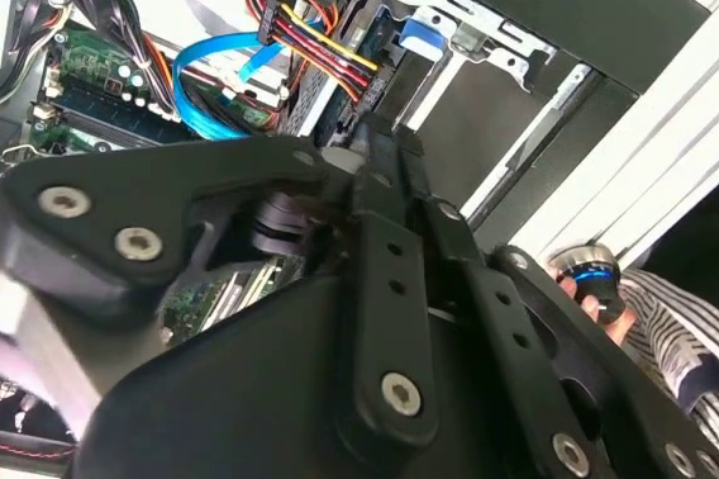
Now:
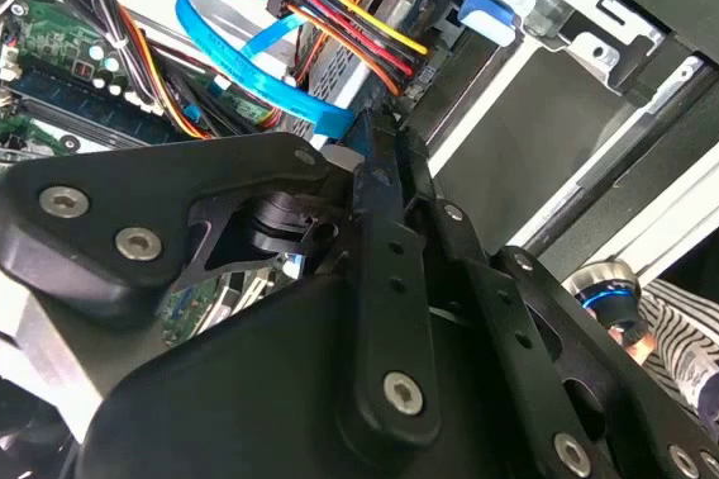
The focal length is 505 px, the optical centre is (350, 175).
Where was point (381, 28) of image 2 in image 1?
[343, 52]
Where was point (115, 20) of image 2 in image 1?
[141, 46]
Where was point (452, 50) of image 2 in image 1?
[397, 66]
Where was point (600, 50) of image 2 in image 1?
[513, 60]
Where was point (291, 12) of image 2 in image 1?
[275, 40]
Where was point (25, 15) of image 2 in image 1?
[66, 42]
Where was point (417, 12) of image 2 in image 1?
[374, 36]
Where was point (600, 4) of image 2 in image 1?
[501, 28]
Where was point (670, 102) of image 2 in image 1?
[569, 99]
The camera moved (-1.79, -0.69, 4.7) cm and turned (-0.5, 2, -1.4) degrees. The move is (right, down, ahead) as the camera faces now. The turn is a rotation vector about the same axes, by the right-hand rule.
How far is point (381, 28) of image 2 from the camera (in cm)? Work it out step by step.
Match in image 1: (343, 52)
Lens distortion: small
Without the rotation = (343, 52) rotated by (0.5, -2, 1.4) degrees = (328, 47)
Disparity in x = 328 - 381 = -53 px
Pixels from centre = 328 - 350 = -22 px
Depth = (focal length * move right - pixels from centre * move ahead) / disparity = (505 * (-1.79) - (-22) * 4.7) / (-53) = (-903.95 - (-103.4)) / (-53) = -800.55 / (-53) = 15.1 cm
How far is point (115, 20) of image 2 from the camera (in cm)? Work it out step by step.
Match in image 1: (141, 46)
Lens distortion: small
Without the rotation = (141, 46) rotated by (0.5, -2, 1.4) degrees = (123, 34)
Disparity in y = 34 - 20 = 14 px
Pixels from centre = 34 - 175 = -141 px
Depth = (focal length * move down - pixels from centre * move ahead) / disparity = (505 * (-0.69) - (-141) * 4.7) / 14 = (-348.45 - (-662.7)) / 14 = 314.25 / 14 = 22.4 cm
